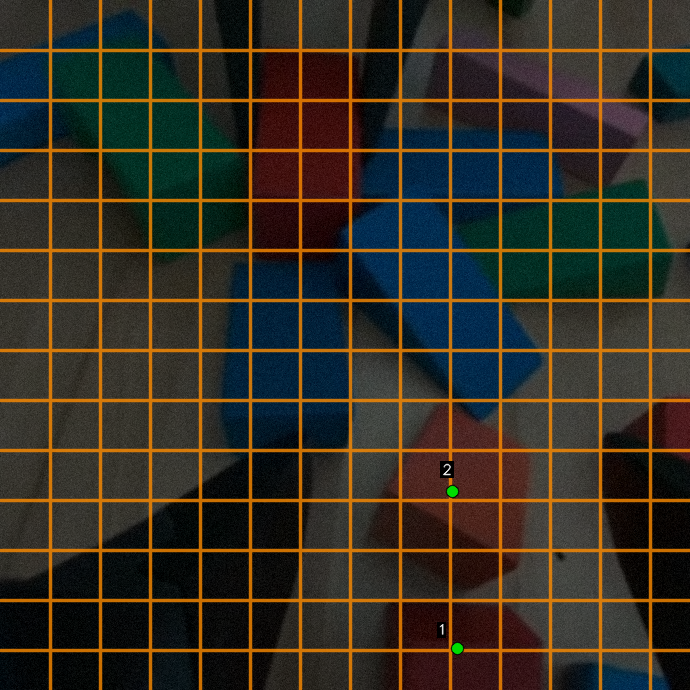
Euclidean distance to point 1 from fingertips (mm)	44
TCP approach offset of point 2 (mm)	15
